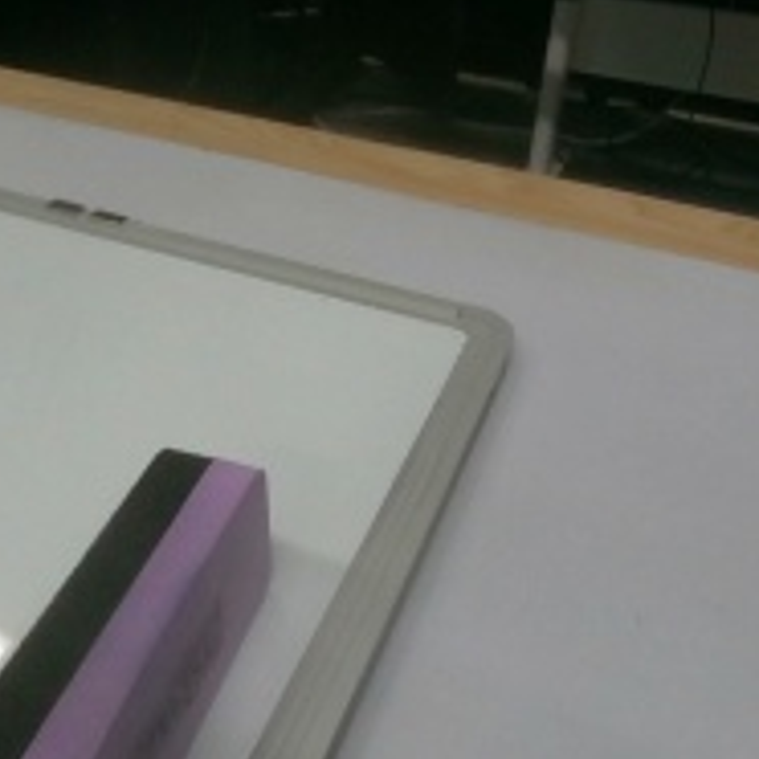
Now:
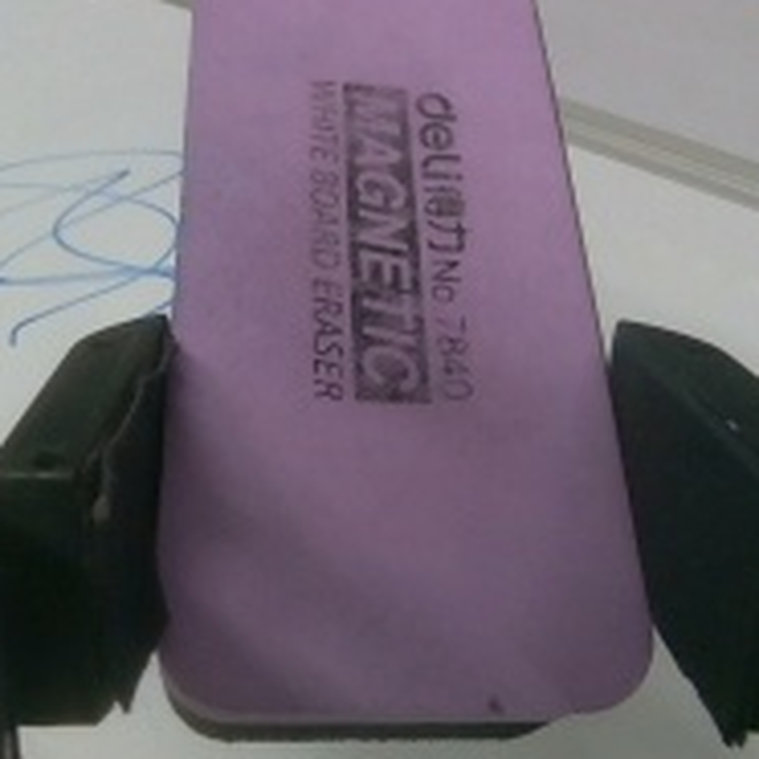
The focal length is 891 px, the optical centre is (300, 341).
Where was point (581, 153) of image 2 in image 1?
[173, 260]
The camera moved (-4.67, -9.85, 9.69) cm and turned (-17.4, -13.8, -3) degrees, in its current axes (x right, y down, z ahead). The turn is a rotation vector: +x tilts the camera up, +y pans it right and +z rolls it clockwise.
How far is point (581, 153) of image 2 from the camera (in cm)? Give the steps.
Same point in image 1: (173, 260)
Lens distortion: small
Without the rotation = (173, 260) rotated by (17.4, 13.8, 3) degrees = (401, -31)
Disparity in y = -31 − 153 = -184 px
Pixels from centre = -31 − 341 = -372 px
Depth = (focal length × move down − pixels from centre × move ahead) ÷ disparity = (891 × (-9.85) − (-372) × 9.69) ÷ (-184) = (-8776.35 − (-3604.68)) ÷ (-184) = -5171.67 ÷ (-184) = 28.1 cm
